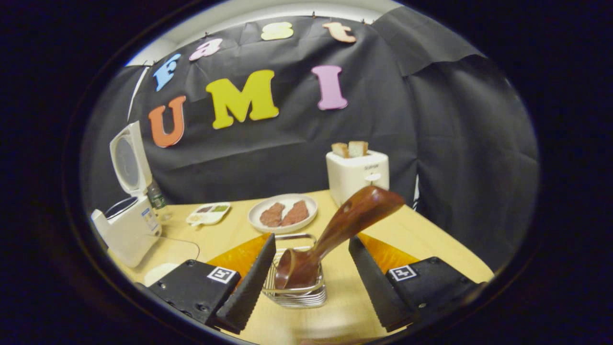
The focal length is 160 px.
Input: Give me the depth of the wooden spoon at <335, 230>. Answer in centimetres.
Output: around 10.0 centimetres
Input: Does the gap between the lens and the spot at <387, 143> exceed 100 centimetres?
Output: no
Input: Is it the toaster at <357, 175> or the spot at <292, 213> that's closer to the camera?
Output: the toaster at <357, 175>
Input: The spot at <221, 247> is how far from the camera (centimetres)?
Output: around 28.5 centimetres
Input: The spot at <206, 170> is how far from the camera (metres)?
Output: around 0.685 metres
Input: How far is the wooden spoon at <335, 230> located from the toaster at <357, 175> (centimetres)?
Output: around 24.3 centimetres
